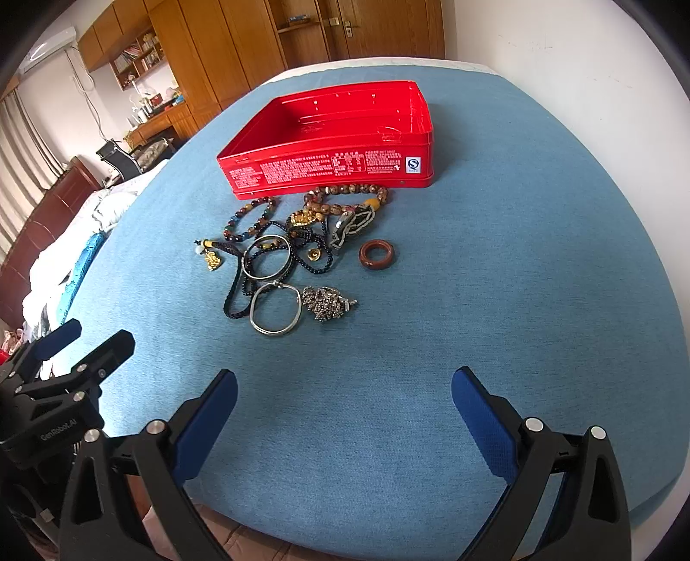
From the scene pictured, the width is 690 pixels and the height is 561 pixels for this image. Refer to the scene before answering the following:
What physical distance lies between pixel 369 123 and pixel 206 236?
30.9 centimetres

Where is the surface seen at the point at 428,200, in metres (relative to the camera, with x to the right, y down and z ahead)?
(0.084, -0.096, 0.250)

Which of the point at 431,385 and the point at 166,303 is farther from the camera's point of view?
the point at 166,303

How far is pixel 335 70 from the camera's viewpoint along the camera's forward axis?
699 mm

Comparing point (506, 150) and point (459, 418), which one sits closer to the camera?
point (459, 418)

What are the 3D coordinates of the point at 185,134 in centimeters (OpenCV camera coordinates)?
(-167.4, -167.6, 202.8)

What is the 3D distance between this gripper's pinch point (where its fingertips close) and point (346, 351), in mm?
51

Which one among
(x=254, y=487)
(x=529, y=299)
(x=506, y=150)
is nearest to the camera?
(x=254, y=487)

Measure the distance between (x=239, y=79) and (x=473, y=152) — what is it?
2.369 m

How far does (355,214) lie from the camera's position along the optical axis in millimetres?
230

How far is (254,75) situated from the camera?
1566 mm

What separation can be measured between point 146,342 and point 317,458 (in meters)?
0.207

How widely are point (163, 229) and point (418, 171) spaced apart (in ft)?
1.158

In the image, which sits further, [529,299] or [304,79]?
[304,79]

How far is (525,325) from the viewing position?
0.539 ft

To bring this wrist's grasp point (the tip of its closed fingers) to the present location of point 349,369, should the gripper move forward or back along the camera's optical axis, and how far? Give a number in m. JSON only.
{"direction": "forward", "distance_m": 0.044}

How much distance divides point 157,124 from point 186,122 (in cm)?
41.3

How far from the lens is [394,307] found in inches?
7.57

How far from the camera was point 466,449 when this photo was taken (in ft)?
0.426

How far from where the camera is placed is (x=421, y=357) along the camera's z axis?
168 millimetres

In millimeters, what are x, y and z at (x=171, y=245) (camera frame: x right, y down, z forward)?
(-228, -65, 290)

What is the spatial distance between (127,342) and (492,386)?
21.6cm

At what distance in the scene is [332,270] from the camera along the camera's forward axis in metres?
0.220

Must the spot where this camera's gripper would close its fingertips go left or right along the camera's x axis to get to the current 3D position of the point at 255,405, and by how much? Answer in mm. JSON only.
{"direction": "left", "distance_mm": 64}

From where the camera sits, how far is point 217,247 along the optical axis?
0.842ft

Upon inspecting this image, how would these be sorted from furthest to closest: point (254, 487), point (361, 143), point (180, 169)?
1. point (180, 169)
2. point (361, 143)
3. point (254, 487)

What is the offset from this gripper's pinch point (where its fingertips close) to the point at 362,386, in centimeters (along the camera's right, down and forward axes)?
(1.0, 2.3, 3.5)
